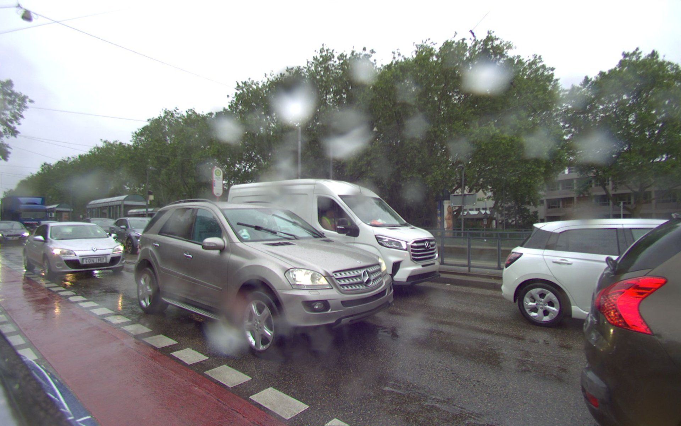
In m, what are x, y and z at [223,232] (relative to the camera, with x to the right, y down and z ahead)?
(-1.40, 0.25, 4.43)

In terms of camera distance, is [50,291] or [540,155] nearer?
[50,291]

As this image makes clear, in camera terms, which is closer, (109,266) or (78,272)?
(78,272)

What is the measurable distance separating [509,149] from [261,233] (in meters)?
29.9

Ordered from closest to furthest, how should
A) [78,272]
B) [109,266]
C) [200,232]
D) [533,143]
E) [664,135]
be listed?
[200,232] → [78,272] → [109,266] → [533,143] → [664,135]

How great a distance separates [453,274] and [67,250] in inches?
384

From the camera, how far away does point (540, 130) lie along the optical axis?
1184 inches

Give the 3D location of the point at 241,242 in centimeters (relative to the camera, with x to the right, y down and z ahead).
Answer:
(-112, 36, 423)

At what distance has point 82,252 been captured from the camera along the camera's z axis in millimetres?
9077

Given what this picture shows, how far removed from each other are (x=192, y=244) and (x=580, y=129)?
5256cm

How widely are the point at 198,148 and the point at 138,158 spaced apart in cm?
963

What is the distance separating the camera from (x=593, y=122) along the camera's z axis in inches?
1669

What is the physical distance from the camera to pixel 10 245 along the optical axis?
68.9ft

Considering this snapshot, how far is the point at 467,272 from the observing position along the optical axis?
28.5 ft

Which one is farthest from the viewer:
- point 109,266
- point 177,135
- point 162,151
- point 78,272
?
point 177,135

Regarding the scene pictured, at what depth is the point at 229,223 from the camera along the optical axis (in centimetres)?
438

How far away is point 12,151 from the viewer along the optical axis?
3830cm

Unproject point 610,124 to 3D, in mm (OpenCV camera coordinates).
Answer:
(30733, -9433, 39482)

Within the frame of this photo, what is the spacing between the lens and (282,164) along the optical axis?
4285 centimetres

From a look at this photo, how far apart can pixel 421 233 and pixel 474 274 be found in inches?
88.3

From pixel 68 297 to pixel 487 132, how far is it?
29976 millimetres

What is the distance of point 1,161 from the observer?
121ft
